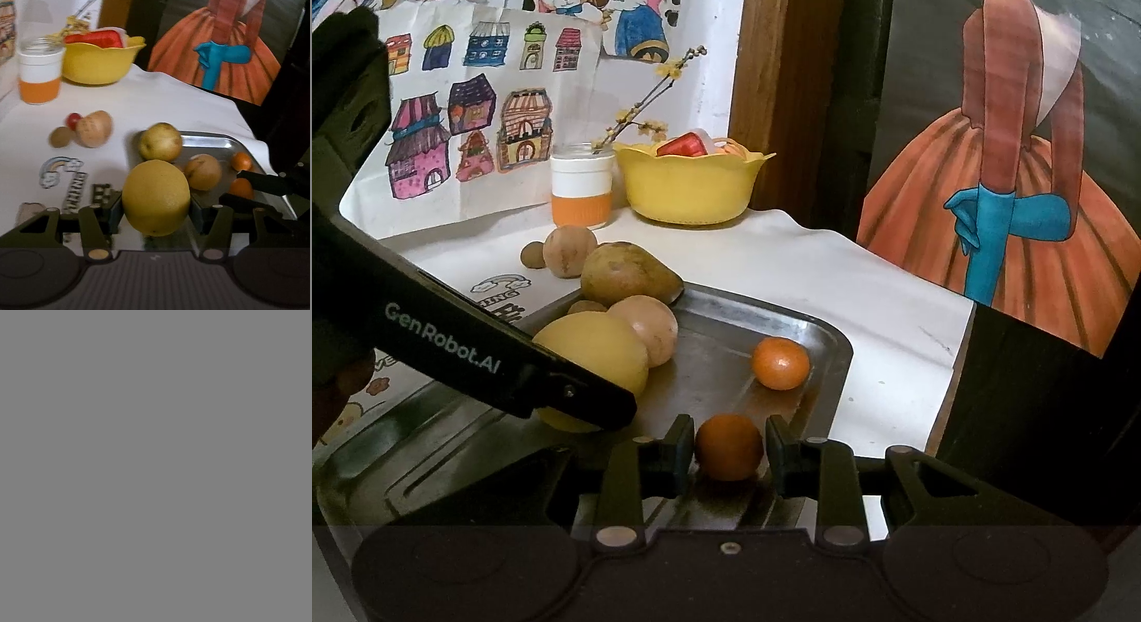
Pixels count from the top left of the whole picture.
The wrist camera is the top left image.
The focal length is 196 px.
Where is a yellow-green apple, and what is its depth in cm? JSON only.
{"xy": [160, 141], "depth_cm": 22.6}
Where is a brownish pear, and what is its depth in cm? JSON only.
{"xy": [202, 175], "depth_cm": 22.2}
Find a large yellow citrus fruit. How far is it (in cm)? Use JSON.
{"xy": [156, 198], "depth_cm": 12.6}
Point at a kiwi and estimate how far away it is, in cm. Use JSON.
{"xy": [60, 137], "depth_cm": 22.5}
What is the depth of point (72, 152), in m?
0.235
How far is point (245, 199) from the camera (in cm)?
15.3
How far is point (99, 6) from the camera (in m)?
0.410
